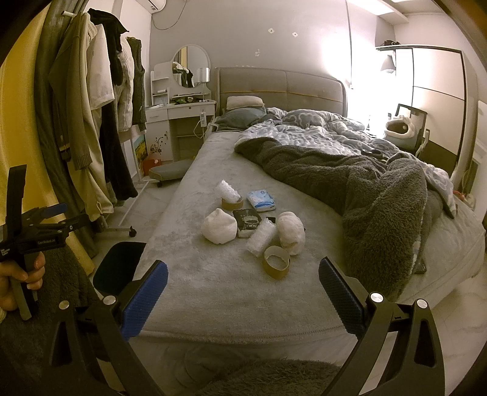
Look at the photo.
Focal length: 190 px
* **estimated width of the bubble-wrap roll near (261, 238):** 3.4 cm.
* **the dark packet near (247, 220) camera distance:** 37.4 cm.
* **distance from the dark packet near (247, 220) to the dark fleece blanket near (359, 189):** 23.3 cm.
